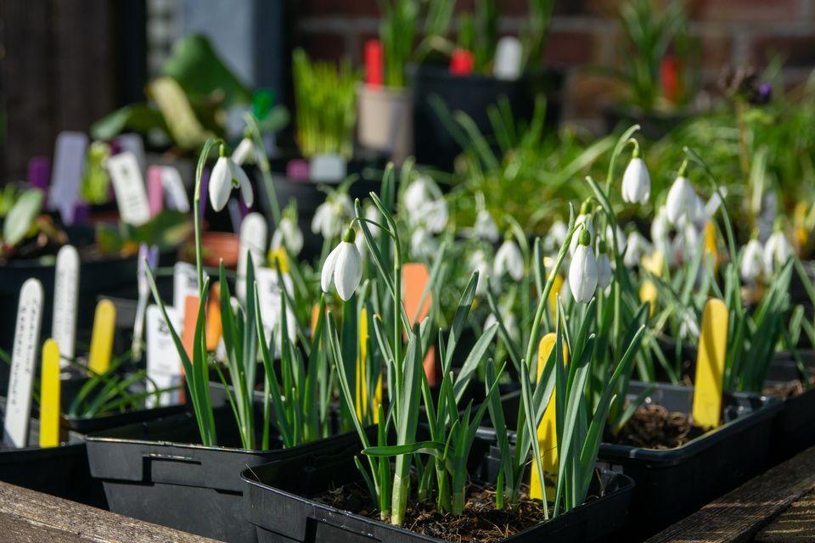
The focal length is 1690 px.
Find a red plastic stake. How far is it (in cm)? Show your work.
Position in the image: (373, 64)
Edges: (373, 40), (374, 87)
Span in the image = √((374 - 373)² + (87 - 40)²) = 47 px
True span ≈ 5.3 cm
Depth = focal length · true span / span in the image = 1690 · 5.3 / 47 = 190.6 cm
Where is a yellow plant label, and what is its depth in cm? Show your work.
Position in the image: (546, 422)
Edges: (542, 498), (549, 333)
Span in the image = √((549 - 542)² + (498 - 333)²) = 165 px
True span ≈ 10.0 cm
Depth = focal length · true span / span in the image = 1690 · 10.0 / 165 = 102.4 cm
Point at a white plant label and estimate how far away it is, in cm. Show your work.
Position in the image: (65, 302)
Edges: (63, 367), (68, 245)
Span in the image = √((68 - 63)² + (367 - 245)²) = 122 px
True span ≈ 8.9 cm
Depth = focal length · true span / span in the image = 1690 · 8.9 / 122 = 123.3 cm
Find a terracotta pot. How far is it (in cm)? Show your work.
Position in the image: (386, 120)
Edges: (374, 88), (401, 162)
Span in the image = √((401 - 374)² + (162 - 88)²) = 79 px
True span ≈ 8.7 cm
Depth = focal length · true span / span in the image = 1690 · 8.7 / 79 = 186.1 cm
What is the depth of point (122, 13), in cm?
220.3
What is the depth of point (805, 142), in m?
1.632
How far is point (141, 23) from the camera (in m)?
2.210
